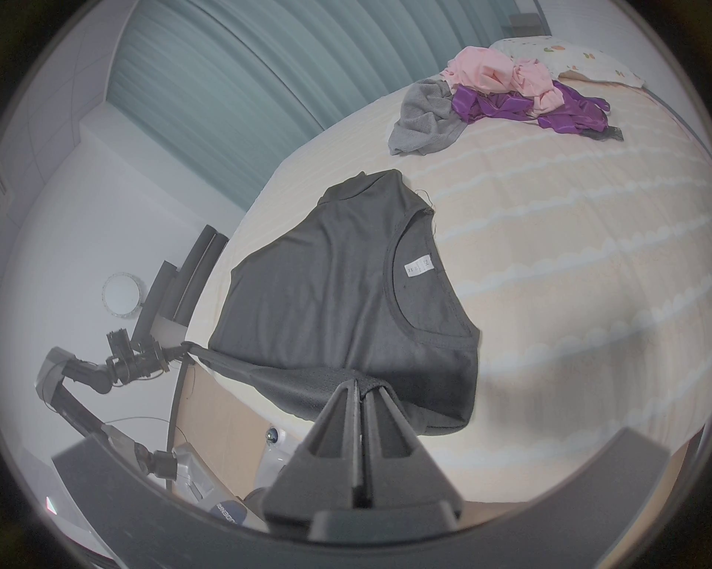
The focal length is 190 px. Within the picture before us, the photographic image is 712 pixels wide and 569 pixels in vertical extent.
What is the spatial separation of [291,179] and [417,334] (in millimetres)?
897

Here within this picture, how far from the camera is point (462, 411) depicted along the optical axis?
12.8cm

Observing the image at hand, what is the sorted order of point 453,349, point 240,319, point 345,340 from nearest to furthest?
point 453,349, point 345,340, point 240,319

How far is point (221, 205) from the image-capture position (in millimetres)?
2181

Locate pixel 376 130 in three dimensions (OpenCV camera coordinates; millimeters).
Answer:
(71, -511, 532)

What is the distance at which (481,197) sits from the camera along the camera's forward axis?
0.209 meters

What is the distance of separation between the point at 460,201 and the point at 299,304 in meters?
0.286

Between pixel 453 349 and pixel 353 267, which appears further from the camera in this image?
pixel 353 267

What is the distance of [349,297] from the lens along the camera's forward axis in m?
0.255

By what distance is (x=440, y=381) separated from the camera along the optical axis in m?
0.149

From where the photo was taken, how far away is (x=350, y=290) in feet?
0.850

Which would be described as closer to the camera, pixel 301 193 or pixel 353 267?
pixel 353 267

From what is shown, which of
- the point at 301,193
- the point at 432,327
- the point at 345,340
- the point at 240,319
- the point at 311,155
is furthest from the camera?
the point at 311,155

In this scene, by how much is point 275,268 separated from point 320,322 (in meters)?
0.229

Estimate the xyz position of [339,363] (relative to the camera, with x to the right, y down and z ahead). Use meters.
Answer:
(-0.018, 0.091, 0.212)

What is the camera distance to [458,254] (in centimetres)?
19.9

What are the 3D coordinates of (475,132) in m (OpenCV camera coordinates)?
(0.233, -0.294, 0.272)

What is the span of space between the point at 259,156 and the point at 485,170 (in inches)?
85.44

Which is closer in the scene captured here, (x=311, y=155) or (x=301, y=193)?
(x=301, y=193)

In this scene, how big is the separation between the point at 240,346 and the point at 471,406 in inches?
16.04

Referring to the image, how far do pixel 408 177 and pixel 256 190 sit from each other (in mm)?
2408

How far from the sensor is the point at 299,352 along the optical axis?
25.7 cm

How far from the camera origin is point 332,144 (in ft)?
2.376
